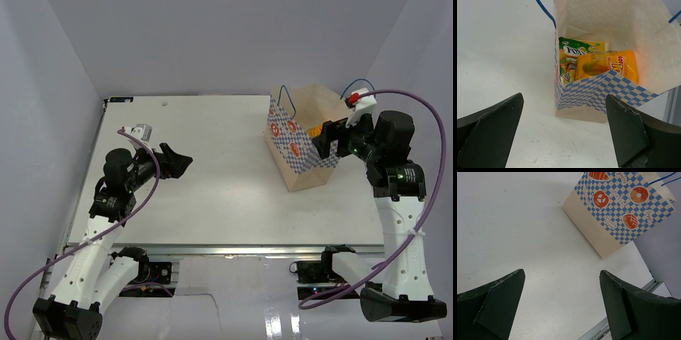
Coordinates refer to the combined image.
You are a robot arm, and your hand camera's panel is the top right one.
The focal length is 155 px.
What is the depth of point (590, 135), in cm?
45.9
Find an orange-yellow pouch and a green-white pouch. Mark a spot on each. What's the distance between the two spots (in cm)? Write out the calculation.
Orange-yellow pouch: pixel (608, 66), depth ≈ 38.3 cm
Green-white pouch: pixel (574, 48), depth ≈ 46.2 cm
Difference in the image plane ≈ 10.2 cm
Depth difference = 46.2 − 38.3 = 7.9 cm
Total distance = √(difference in the image plane² + depth difference²) = √(10.2² + 7.9²) = 12.9 cm
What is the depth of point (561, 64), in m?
0.425
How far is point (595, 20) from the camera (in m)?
0.428
